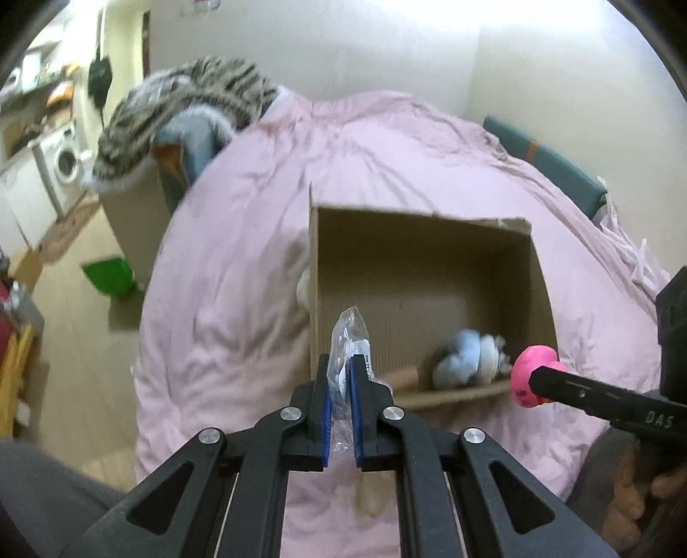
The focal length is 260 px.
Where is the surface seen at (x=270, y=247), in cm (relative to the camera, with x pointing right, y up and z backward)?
(-11.1, 7.0, -40.8)

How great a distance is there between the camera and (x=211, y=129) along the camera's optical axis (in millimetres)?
483

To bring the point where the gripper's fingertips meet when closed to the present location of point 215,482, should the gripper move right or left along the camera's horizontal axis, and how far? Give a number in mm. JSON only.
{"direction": "left", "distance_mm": 34}

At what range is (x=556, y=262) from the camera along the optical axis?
0.502m

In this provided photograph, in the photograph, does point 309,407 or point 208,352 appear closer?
point 309,407

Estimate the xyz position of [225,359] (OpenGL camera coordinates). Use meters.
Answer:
(-0.137, -0.081, -0.288)

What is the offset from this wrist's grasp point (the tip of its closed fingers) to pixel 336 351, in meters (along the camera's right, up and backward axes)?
(-0.001, 0.008, 0.014)

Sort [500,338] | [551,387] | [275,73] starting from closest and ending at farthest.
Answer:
[551,387]
[500,338]
[275,73]

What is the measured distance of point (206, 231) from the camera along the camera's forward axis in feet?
1.212

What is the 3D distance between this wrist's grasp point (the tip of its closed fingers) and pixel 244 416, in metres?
0.174

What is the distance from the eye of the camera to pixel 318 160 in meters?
0.680

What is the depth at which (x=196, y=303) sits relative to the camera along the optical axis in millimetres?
315

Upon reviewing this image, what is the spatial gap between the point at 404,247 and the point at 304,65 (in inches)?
60.17

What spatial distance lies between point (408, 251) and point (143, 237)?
810 mm

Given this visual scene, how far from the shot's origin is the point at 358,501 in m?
0.196

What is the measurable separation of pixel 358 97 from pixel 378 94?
4.55 inches

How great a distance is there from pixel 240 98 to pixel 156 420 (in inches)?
31.67

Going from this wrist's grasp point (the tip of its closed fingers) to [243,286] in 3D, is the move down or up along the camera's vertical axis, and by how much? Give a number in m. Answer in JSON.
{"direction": "up", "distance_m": 0.042}

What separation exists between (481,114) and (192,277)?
1.931 metres

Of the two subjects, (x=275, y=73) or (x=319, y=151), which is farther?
(x=275, y=73)

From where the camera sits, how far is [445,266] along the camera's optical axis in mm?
360

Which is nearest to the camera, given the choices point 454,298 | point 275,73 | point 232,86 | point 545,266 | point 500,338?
point 500,338

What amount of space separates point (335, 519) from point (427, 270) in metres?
0.324

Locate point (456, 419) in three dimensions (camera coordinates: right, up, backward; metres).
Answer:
(0.135, -0.149, -0.261)

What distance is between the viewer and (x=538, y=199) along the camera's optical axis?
759 millimetres

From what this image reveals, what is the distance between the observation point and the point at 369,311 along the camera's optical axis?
1.053 ft
